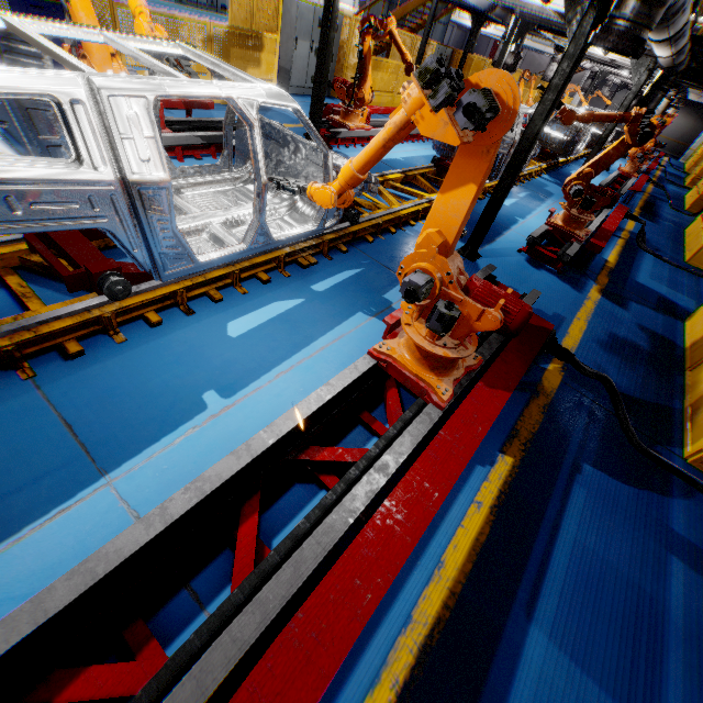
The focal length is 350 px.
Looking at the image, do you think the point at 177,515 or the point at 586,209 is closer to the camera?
the point at 177,515

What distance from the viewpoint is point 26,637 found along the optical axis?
1.44 metres

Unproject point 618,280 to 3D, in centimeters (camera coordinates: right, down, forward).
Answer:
(529, -140, 696)

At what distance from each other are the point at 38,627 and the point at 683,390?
259 inches

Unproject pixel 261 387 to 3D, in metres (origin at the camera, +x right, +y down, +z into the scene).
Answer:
(-0.78, 0.31, 3.07)

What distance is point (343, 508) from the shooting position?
6.95ft

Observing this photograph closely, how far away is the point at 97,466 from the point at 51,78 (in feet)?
7.42

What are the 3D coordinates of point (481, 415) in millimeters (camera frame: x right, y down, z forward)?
(971, 479, 2621)

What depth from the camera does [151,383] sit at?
9.27ft

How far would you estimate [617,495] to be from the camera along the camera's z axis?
319cm

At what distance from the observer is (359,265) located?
4.93 m

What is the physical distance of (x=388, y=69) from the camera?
41.0 ft

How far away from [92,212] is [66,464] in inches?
64.0

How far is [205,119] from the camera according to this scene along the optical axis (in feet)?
21.3

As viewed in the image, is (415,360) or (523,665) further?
(415,360)

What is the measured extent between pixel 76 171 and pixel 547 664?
4.09 m

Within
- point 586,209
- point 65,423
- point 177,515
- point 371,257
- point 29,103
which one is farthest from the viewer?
point 586,209

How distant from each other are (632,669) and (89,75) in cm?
491

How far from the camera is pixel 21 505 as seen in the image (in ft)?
6.75

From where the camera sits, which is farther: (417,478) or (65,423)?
(65,423)

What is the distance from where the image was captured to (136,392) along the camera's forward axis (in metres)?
2.74

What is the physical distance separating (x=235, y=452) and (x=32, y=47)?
352 cm

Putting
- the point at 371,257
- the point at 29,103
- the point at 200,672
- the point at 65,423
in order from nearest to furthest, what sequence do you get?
the point at 200,672 → the point at 65,423 → the point at 29,103 → the point at 371,257
